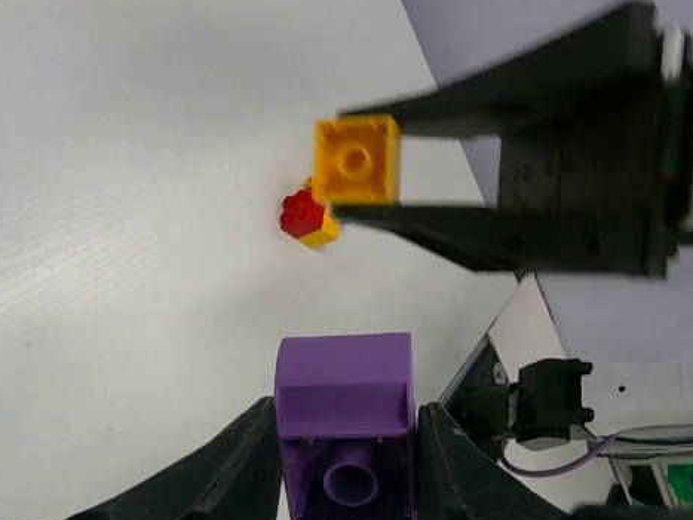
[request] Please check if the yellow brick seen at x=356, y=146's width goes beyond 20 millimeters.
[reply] yes
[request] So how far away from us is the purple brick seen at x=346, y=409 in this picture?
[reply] roughly 132 millimeters
